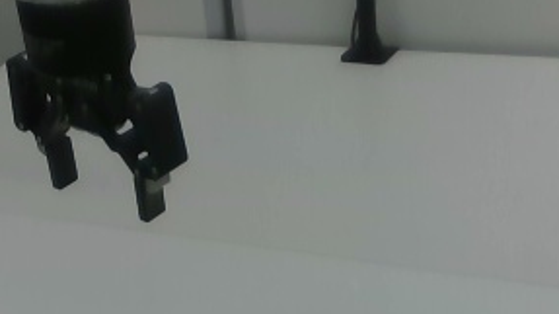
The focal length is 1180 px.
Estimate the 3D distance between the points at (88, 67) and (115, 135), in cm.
5.4
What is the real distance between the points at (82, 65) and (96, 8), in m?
0.038
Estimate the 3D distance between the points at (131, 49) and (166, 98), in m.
0.044
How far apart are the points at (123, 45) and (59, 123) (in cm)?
9.6
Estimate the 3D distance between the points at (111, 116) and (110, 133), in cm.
1.2
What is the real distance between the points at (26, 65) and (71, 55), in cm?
8.9
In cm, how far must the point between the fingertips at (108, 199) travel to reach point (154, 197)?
6.1
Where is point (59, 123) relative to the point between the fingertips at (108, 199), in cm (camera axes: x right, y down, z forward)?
-3.4, -5.3, -2.2
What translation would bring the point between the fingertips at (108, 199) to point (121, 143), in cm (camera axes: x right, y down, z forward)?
1.5, -3.3, -6.8
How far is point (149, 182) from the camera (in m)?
0.825
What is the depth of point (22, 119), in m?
0.880
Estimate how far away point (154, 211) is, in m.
0.838
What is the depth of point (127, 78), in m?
0.800
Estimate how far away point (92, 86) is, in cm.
80.6
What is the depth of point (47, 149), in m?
0.880
